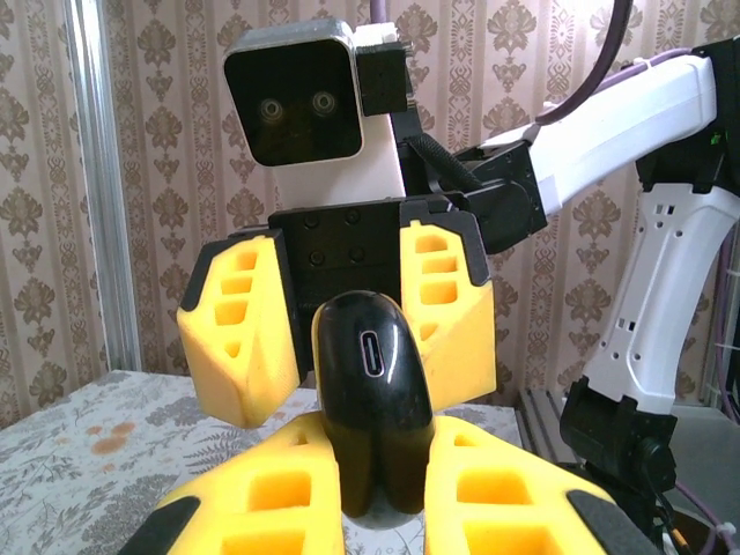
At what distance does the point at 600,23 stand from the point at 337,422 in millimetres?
744

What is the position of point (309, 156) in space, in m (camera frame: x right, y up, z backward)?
(-0.023, 0.044, -0.162)

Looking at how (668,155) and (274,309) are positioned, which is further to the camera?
(668,155)

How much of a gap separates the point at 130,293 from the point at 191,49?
44.3cm

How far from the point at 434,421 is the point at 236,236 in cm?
11.7

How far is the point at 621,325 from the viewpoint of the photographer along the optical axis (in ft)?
1.313

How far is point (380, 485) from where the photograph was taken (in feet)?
0.247

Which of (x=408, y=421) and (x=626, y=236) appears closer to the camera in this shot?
(x=408, y=421)

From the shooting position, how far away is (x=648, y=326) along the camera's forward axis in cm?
37.9

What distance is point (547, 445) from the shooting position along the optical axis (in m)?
0.594

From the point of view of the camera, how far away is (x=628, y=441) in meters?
0.377

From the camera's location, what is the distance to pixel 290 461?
0.235 ft

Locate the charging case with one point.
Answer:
(372, 406)

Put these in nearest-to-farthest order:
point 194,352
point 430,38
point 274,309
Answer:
point 194,352
point 274,309
point 430,38

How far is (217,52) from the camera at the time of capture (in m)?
0.720

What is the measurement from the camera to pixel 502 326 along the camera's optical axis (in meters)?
0.735

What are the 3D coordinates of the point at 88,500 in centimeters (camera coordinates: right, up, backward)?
(-30.9, -24.0, -48.3)

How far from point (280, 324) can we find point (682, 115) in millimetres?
347
